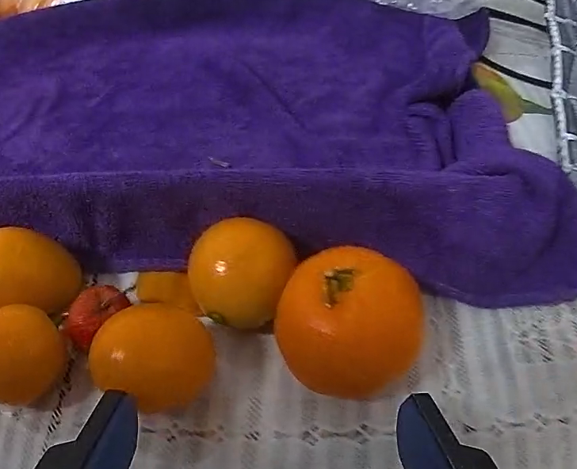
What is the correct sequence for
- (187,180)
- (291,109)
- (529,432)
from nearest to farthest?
(529,432) → (187,180) → (291,109)

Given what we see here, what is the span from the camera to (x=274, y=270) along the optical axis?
143 millimetres

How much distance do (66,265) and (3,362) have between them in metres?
0.043

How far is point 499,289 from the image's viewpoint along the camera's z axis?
0.503 feet

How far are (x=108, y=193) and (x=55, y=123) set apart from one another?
0.122 meters

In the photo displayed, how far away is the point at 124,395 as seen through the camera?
0.326ft

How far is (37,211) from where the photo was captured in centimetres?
15.9

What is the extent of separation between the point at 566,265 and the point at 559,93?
11.8cm

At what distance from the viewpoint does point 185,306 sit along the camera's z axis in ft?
0.538

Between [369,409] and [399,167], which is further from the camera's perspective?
[399,167]

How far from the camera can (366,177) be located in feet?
0.483

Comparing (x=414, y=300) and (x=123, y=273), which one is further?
(x=123, y=273)

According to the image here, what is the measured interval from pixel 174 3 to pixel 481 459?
1.038 ft

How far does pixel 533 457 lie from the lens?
11.9cm

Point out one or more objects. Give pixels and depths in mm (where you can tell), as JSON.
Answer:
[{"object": "purple towel", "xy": [194, 115], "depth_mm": 236}, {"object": "small red fruit", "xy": [95, 313]}]

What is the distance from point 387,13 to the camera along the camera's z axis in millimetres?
262

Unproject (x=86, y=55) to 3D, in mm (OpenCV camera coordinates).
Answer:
(-138, -127, 304)

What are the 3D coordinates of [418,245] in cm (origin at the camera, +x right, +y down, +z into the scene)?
(4.2, 0.3, 15.3)
